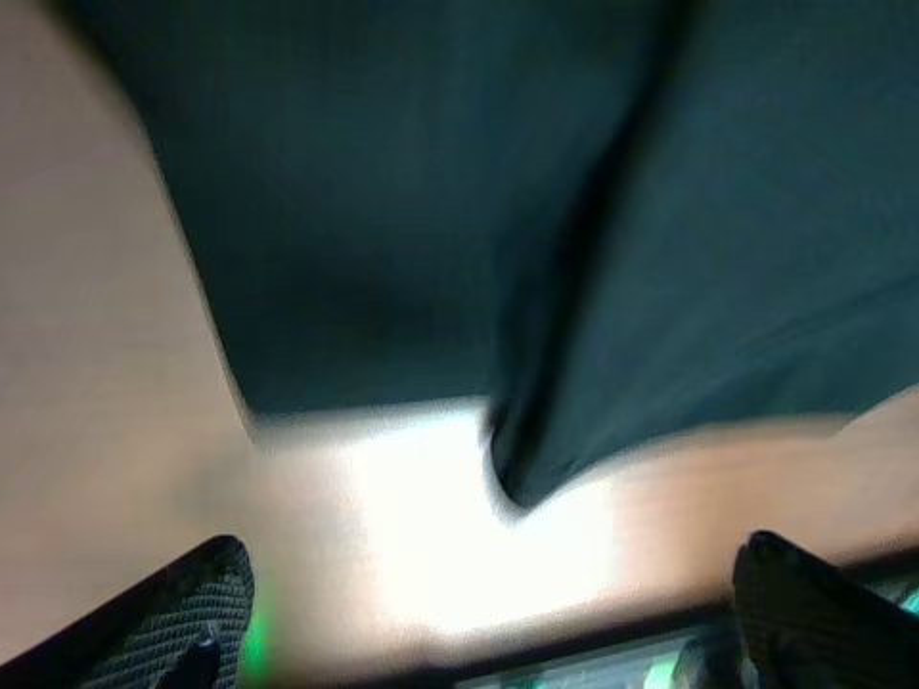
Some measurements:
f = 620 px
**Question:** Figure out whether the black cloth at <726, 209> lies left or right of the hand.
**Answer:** right

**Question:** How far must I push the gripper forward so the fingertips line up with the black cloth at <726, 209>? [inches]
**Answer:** 3 inches

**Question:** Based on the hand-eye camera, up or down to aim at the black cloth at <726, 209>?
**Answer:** up

